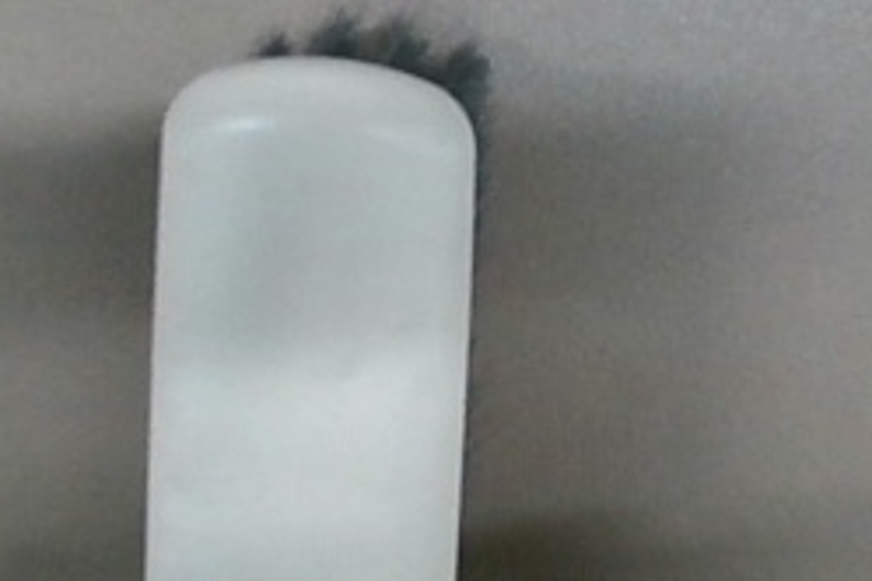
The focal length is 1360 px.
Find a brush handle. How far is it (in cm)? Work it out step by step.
Pixel: (316, 180)
Opposite edges: (148, 530), (456, 544)
Apparent span = sqrt((456 - 148)^2 + (544 - 530)^2) = 308 px
True span: about 4.0 cm
Depth = focal length * true span / apparent span = 1360 * 4.0 / 308 = 17.7 cm
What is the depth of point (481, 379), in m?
0.21
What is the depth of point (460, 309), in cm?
17.5
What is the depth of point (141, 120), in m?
0.21
